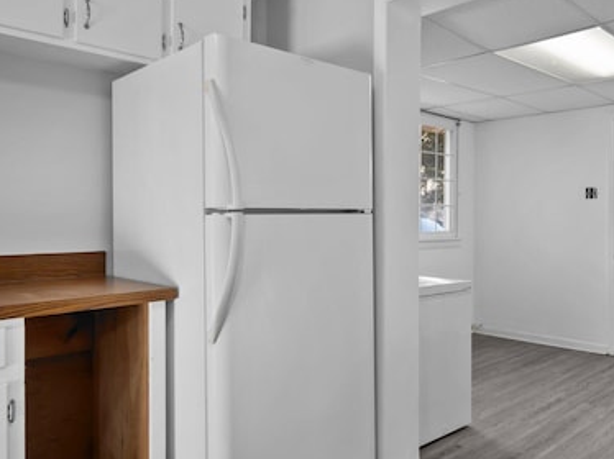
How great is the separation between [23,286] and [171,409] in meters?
0.73

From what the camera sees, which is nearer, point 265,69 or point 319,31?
point 265,69

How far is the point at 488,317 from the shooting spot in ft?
18.9

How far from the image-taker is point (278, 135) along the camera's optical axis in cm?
202

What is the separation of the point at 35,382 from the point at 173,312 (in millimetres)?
830

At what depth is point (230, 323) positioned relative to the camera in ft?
6.24

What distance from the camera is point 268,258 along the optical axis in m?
2.00

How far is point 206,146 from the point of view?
1908mm

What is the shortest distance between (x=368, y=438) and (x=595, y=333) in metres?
3.47

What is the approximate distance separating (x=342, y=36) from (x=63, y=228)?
1532 mm

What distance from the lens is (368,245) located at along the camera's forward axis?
2.36 metres

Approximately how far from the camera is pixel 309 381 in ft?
6.96

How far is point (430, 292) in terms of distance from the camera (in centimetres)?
295

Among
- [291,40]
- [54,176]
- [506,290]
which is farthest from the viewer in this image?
[506,290]

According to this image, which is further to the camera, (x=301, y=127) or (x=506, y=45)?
(x=506, y=45)

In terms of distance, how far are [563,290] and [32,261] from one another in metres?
4.50

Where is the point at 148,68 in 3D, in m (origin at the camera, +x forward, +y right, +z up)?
(2.25, -0.62, 0.63)

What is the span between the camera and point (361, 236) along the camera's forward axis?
2.33m

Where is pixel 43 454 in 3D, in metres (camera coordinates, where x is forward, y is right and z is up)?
(2.46, -1.10, -0.95)

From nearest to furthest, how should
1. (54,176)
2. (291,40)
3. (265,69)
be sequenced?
(265,69), (54,176), (291,40)

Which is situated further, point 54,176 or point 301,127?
point 54,176

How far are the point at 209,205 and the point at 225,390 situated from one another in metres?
0.62

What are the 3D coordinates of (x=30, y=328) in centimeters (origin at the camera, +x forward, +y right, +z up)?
(239, -113, -41)
